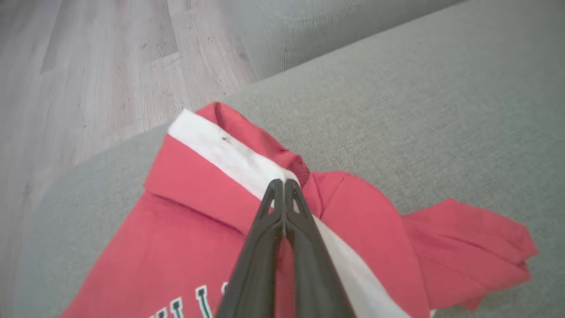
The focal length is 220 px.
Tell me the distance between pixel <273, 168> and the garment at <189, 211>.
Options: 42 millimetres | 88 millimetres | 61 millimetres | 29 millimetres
61 millimetres
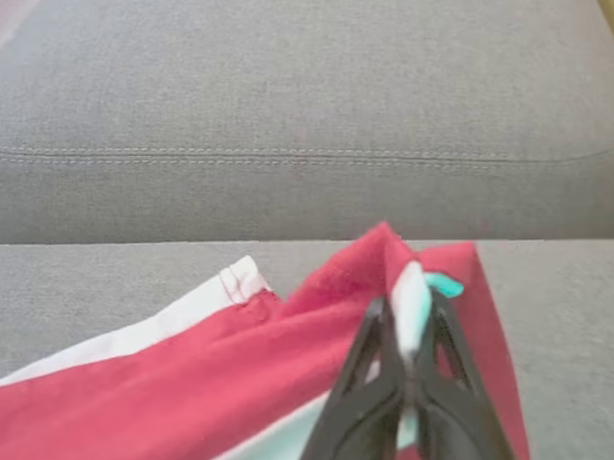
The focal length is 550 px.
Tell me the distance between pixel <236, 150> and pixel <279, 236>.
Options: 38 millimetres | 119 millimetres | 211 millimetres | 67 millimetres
67 millimetres
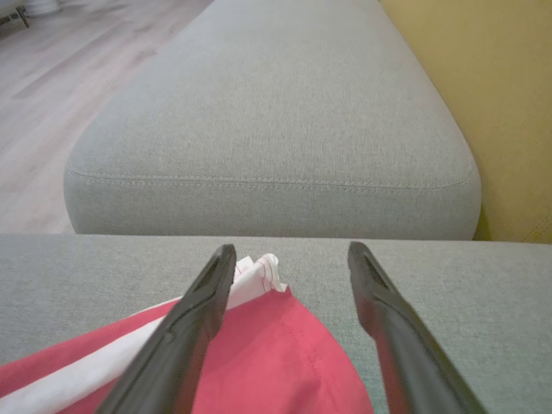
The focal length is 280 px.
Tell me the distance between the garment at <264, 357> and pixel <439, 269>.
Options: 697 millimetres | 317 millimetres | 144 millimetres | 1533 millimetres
144 millimetres
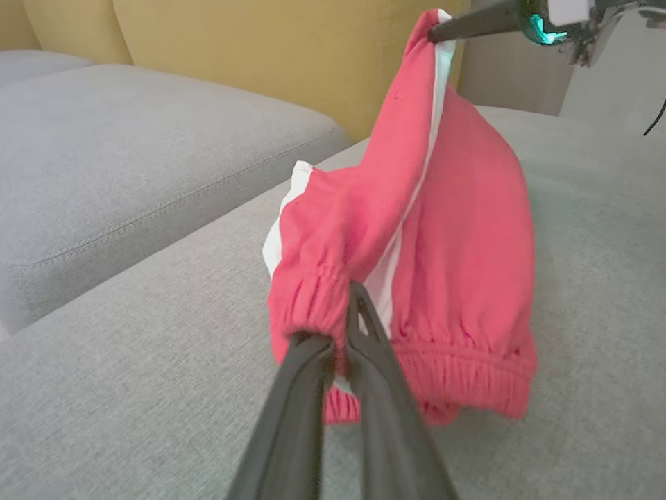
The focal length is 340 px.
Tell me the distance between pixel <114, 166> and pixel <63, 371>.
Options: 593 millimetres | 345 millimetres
345 millimetres
